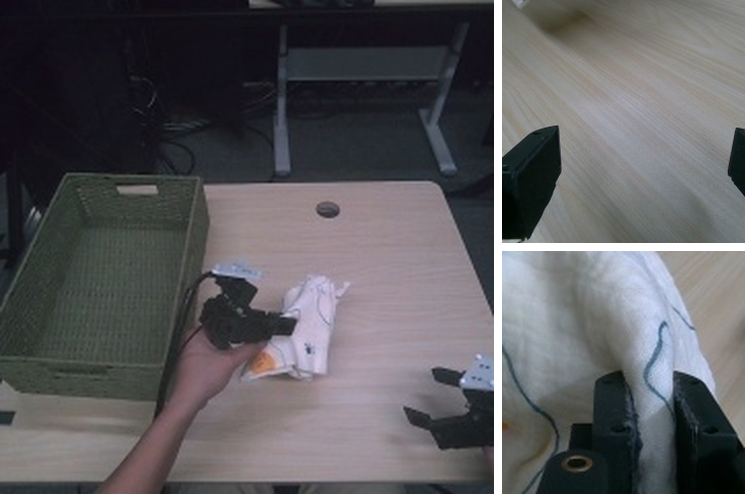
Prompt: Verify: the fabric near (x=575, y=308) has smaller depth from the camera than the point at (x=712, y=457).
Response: No

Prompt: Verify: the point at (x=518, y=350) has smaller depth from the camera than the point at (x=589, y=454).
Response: No

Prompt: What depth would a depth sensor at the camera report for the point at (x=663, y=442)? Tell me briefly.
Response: 8.7 centimetres or so.

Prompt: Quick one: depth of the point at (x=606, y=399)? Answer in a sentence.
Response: It's 8.9 centimetres away.

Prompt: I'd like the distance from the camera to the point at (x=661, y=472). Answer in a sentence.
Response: I'd say 8.5 centimetres.

